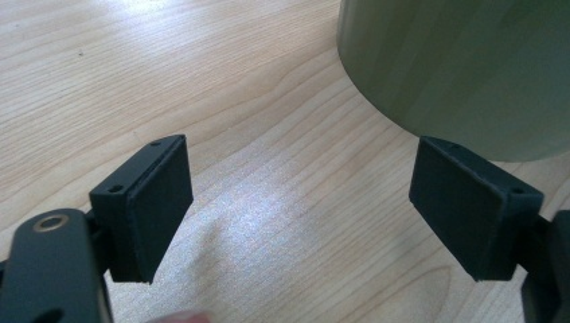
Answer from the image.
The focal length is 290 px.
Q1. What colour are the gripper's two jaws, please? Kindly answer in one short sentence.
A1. The gripper's jaws are black.

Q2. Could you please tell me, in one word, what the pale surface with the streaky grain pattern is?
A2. Tabletop

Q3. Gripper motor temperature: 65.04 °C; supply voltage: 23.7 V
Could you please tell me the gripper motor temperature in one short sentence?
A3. The gripper motor temperature is 65.04 °C.

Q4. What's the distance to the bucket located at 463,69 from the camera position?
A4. 11.3 centimeters

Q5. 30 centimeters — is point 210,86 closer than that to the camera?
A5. yes

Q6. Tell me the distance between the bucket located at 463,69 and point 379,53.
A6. 3.9 centimeters

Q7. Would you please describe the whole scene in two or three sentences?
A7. Two dark gripper jaws reach in from the left and right over a light surface with a wood grain. A smooth, rounded grey-green object stands at the upper right, only partly in view. Light reflects softly off the surface between the jaws.

